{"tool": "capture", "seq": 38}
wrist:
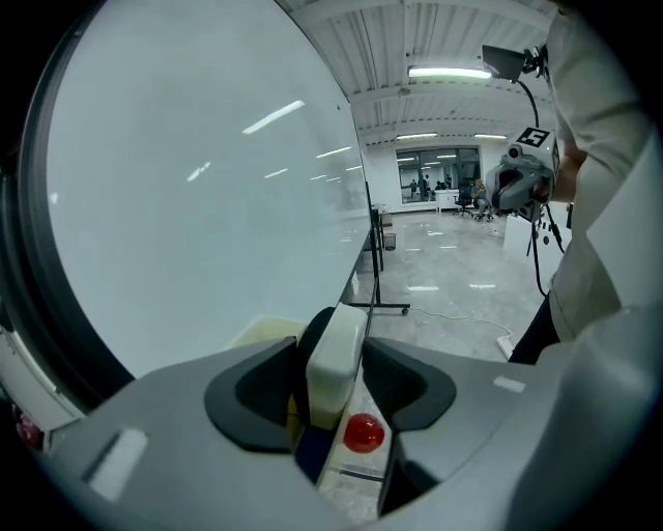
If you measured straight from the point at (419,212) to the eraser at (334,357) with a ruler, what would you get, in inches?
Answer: 220.1
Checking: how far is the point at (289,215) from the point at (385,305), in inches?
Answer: 56.5
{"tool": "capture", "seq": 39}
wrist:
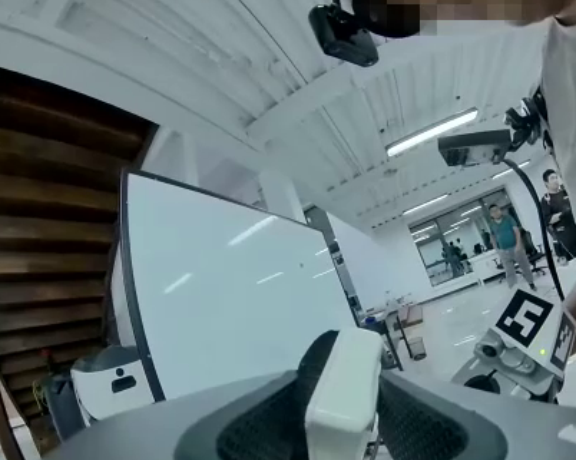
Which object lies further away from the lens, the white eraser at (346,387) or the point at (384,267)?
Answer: point at (384,267)
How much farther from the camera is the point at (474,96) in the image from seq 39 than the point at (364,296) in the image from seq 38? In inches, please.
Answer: 17.6
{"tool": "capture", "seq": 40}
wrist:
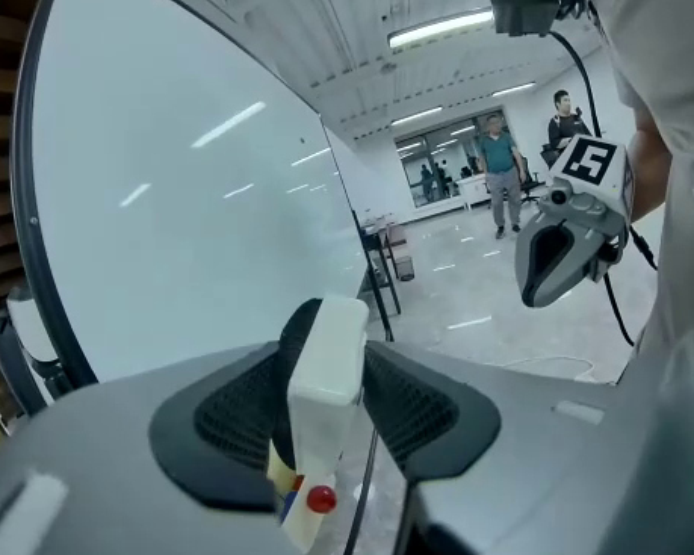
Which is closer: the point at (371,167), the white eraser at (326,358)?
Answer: white eraser at (326,358)
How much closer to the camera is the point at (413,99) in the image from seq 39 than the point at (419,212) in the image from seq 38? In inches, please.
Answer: 92.5
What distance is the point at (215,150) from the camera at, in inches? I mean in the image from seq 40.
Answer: 11.9
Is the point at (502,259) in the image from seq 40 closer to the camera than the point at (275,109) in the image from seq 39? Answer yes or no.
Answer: No
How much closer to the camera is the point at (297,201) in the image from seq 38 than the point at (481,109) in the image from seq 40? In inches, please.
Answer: 140.0
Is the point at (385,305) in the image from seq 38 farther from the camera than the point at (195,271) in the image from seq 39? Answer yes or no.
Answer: Yes
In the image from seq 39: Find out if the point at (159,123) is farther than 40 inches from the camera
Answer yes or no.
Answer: Yes
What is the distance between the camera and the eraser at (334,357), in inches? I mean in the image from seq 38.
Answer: 3.0
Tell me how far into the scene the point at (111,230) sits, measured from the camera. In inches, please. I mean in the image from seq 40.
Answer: 5.8
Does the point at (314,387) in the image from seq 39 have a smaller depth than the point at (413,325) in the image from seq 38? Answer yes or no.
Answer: Yes
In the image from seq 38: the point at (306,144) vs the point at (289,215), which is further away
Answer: point at (306,144)
